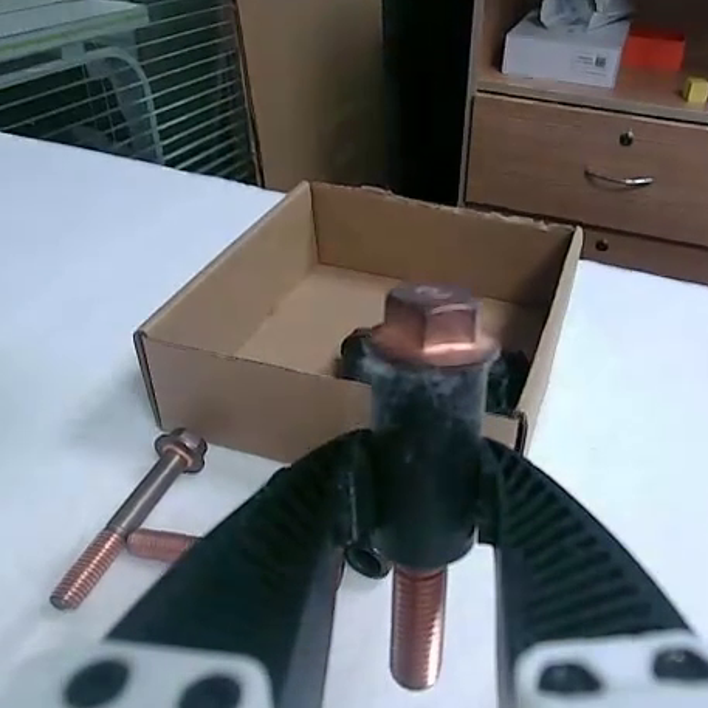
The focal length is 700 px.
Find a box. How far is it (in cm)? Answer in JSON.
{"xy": [580, 56], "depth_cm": 108.3}
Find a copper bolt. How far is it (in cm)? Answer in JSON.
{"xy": [419, 591], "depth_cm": 12.7}
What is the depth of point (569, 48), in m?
1.082
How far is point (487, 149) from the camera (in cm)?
114.2
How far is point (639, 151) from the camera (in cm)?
106.6
